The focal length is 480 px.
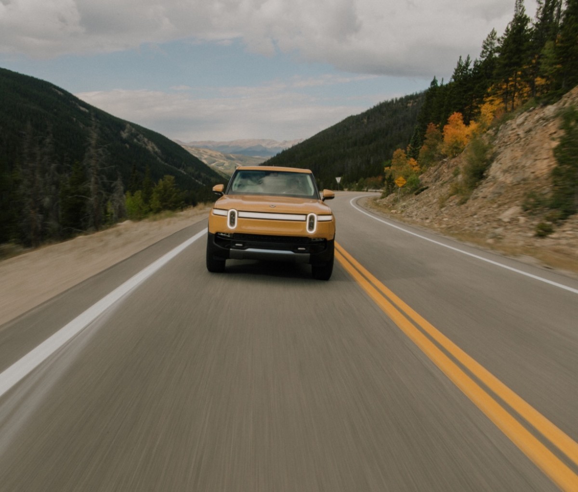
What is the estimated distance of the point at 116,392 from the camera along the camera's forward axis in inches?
128

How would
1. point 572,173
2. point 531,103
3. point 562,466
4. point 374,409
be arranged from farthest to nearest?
point 531,103
point 572,173
point 374,409
point 562,466

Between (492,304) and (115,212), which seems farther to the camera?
(115,212)

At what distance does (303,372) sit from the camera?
370cm

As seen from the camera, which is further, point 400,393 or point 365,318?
point 365,318

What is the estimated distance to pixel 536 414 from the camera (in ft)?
10.3

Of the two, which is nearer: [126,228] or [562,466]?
[562,466]

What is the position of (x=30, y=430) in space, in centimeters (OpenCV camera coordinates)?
(-146, 104, 268)

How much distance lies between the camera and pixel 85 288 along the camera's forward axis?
21.0 ft

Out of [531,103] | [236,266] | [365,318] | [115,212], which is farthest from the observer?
[115,212]

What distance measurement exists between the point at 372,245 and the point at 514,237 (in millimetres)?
6086

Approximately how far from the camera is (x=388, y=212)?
3066cm

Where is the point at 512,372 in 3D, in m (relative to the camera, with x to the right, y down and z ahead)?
(1.85, 1.05, 3.93)

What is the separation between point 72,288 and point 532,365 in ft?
18.3

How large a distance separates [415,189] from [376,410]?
46512 mm

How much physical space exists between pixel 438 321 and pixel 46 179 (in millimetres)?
68182

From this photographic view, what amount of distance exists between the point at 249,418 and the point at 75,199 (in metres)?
68.2

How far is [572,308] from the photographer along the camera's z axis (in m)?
6.38

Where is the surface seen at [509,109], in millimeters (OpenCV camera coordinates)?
(27163, -16891, 58562)

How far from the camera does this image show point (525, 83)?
57.2 metres

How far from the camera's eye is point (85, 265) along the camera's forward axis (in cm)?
870

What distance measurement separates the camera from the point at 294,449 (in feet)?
8.44

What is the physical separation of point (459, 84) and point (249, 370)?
72689mm
